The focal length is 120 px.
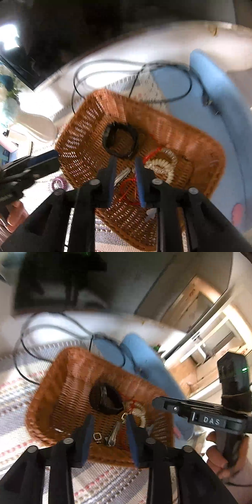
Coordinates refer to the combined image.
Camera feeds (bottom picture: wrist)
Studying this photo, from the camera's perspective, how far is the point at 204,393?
2.03 m

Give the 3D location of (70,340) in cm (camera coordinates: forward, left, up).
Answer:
(32.1, 15.9, 11.2)

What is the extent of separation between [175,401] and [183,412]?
2.8 centimetres

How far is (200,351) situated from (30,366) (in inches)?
177.98

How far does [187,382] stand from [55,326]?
3.09 m

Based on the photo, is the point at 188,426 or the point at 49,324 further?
the point at 188,426

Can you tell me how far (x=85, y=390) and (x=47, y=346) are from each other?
159mm

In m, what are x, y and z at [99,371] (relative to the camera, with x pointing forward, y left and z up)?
(0.263, 0.058, 0.014)

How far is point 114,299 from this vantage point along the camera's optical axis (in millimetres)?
168

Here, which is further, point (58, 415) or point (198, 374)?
point (198, 374)

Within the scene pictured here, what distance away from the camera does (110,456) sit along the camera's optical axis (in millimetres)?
159

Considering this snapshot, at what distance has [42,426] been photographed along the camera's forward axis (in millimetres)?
142

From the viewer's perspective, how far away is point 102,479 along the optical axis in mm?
175

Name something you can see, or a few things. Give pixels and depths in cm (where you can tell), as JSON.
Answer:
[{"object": "silver clip", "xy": [113, 433], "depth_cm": 22.3}, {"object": "tiny clasp", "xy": [124, 415]}, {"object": "small metal ring", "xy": [97, 436]}, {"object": "basket", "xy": [49, 400], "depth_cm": 17.1}]

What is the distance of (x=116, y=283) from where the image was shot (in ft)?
0.46

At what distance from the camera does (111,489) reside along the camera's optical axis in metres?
0.17

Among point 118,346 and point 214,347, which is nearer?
point 118,346

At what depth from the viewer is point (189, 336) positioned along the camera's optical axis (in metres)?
1.36
